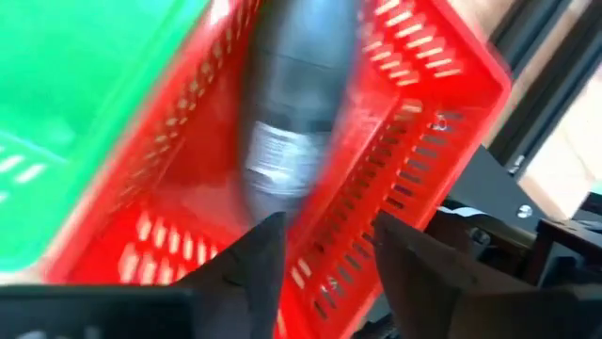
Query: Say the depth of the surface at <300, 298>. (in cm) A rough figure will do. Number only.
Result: 16
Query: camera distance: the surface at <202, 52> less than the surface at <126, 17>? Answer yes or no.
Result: yes
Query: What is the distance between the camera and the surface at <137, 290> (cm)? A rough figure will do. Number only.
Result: 4
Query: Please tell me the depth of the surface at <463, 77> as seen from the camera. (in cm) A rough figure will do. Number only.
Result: 13
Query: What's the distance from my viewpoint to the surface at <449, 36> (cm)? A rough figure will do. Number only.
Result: 12
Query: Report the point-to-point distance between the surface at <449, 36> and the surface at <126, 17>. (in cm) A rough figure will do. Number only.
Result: 13
